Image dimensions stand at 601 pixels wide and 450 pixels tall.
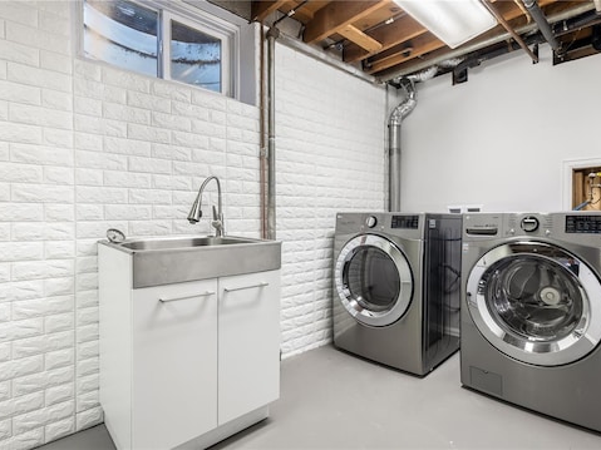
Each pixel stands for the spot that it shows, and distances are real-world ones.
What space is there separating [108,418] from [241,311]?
83cm

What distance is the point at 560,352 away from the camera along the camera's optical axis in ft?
5.46

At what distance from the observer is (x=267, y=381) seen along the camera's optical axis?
1.78 metres

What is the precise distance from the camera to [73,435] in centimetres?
179

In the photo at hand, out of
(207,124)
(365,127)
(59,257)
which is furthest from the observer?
(365,127)

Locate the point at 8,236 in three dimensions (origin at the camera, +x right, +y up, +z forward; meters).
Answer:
(-1.30, -0.05, 1.64)

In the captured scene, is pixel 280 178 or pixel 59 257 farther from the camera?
pixel 280 178

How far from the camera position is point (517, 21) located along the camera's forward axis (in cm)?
231

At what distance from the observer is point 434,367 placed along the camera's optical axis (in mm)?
2401

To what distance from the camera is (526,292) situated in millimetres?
1920

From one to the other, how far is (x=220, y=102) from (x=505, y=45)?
2312 mm

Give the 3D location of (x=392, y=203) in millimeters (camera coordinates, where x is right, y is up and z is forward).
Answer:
(949, 219, 3417)

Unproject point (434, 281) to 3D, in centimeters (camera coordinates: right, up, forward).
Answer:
(95, -40, 232)

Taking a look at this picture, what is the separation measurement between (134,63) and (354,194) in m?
1.93

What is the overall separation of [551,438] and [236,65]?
2.93 meters

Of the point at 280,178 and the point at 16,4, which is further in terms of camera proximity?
the point at 280,178

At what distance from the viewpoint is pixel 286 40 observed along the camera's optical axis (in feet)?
8.40

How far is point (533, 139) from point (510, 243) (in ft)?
4.35

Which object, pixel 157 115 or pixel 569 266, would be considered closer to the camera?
pixel 569 266

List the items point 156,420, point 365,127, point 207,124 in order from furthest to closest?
1. point 365,127
2. point 207,124
3. point 156,420

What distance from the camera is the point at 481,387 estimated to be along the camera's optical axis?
78.4 inches

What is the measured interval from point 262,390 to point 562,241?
1730 millimetres

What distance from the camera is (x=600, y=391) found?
1562mm
